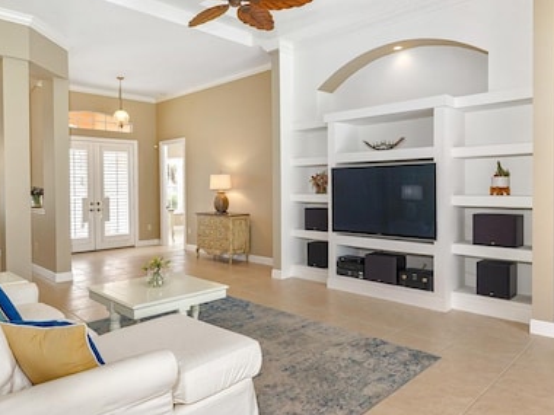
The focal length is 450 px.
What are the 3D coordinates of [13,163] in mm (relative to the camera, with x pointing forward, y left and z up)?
(5086, 2985, 499)

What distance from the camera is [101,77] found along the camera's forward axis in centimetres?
796

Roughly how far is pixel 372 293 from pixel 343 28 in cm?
321

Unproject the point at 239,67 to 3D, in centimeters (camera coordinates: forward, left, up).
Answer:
(740, 62, 233)

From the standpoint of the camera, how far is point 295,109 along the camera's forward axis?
20.4 feet

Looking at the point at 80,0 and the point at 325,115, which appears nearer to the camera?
the point at 80,0

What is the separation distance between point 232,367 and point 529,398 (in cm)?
189

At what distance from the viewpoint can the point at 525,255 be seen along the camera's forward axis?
4.13 m

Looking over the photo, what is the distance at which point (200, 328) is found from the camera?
2.67 meters

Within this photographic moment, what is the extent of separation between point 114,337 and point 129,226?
7.26m

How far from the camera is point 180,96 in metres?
9.17

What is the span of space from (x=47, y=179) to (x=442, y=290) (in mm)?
5305

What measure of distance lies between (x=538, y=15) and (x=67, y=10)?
186 inches

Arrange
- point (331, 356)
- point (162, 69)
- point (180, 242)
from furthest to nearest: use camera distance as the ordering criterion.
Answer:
1. point (180, 242)
2. point (162, 69)
3. point (331, 356)

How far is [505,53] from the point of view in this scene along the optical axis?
4.27 m

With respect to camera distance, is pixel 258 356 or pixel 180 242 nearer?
pixel 258 356

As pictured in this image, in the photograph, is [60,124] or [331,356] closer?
[331,356]

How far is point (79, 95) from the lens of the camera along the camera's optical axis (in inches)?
343

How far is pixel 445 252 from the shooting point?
461cm

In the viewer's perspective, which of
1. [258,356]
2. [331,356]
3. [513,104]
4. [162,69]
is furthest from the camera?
[162,69]

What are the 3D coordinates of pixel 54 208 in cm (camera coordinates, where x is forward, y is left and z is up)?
(617, 305, -2)

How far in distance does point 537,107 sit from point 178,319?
3450 mm

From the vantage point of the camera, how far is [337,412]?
2.65 metres
